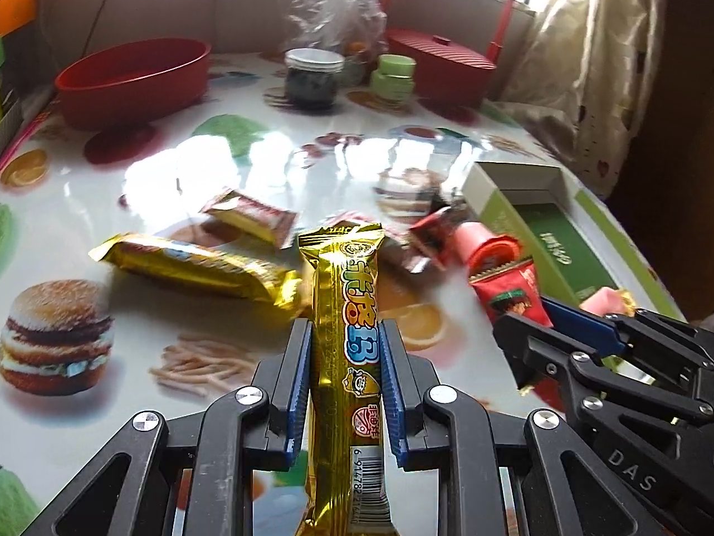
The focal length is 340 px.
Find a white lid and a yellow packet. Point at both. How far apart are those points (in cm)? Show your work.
White lid: pixel (308, 58), depth: about 36.3 cm
Yellow packet: pixel (187, 264), depth: about 18.3 cm
Gap across the image: about 23.7 cm
Depth gap = 36.3 - 18.3 = 18.0 cm
Total distance = sqrt(gap across the image^2 + depth gap^2) = sqrt(23.7^2 + 18.0^2) = 29.8 cm
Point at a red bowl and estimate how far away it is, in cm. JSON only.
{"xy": [143, 81], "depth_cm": 28.6}
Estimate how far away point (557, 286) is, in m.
0.210
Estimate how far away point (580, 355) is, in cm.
10.4
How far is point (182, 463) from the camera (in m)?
0.064
